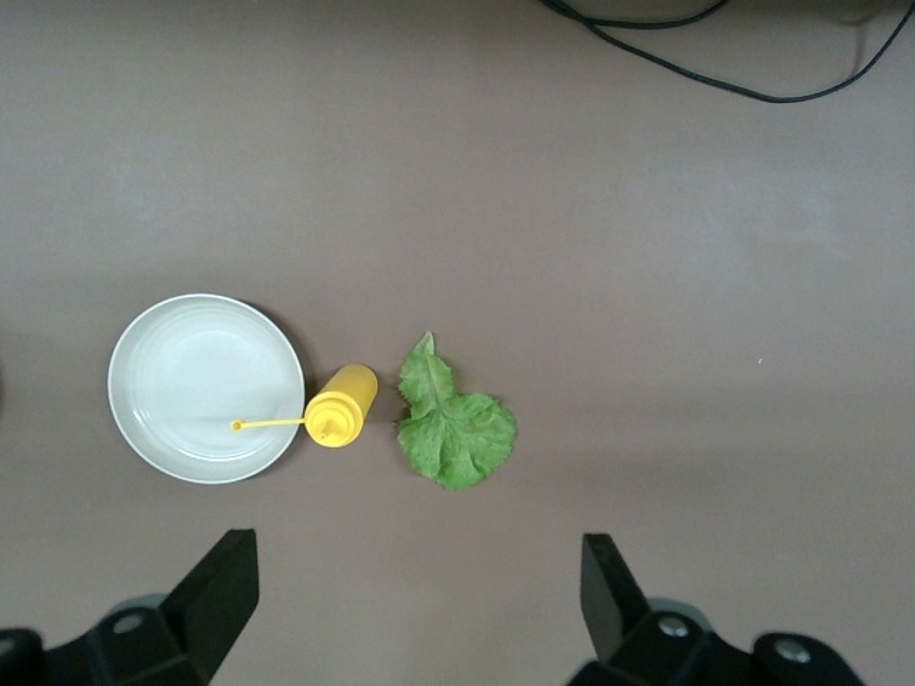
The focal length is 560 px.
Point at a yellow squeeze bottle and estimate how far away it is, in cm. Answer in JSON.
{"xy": [335, 413], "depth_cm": 44.3}
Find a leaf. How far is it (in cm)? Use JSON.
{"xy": [455, 436], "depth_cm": 58.9}
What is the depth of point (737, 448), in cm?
61.7
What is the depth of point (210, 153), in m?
0.56
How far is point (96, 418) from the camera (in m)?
0.59
